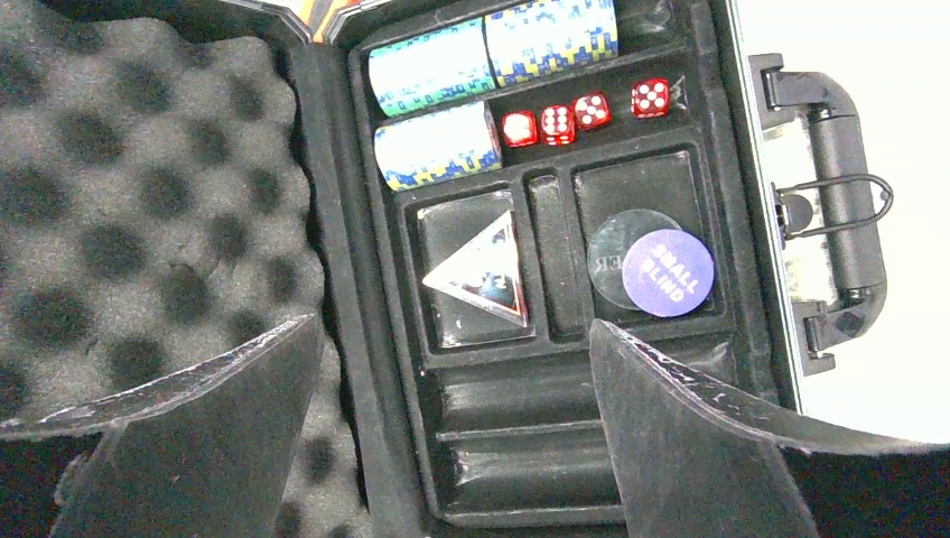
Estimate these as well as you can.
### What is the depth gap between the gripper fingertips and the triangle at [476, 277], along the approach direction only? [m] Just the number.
0.104

